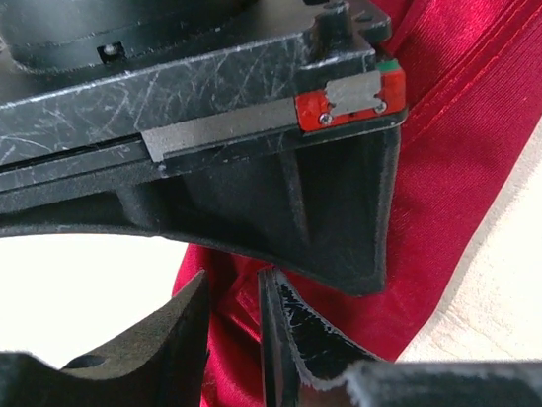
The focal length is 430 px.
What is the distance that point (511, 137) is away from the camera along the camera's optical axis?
12.9cm

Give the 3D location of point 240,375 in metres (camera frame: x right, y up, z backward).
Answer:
(-0.011, -0.062, -0.151)

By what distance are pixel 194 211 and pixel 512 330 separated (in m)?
0.115

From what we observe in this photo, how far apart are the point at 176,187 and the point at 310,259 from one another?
0.047 metres

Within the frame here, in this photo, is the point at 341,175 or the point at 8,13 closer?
the point at 8,13

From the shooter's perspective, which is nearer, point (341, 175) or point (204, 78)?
point (204, 78)

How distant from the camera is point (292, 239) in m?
0.124

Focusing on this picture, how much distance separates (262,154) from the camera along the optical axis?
83 millimetres

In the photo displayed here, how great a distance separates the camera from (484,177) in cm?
13.3

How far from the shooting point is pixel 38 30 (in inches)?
2.86

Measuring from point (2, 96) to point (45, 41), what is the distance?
0.012 m

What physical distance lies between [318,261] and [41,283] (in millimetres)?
198

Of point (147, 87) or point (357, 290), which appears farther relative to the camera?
point (357, 290)

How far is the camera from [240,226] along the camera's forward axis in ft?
0.391

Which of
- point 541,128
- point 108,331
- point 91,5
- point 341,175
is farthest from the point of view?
point 108,331

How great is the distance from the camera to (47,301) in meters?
0.253

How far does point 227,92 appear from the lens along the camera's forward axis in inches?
2.83

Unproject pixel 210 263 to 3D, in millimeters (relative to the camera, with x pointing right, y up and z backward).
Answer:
(-23, -22, -158)

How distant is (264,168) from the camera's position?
4.19 inches

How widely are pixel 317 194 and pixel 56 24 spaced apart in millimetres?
70

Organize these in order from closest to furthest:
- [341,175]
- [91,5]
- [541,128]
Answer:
1. [91,5]
2. [341,175]
3. [541,128]

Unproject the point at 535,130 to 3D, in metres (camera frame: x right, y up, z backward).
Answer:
(0.081, 0.022, -0.131)

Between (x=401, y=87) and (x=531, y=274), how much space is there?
0.321 feet
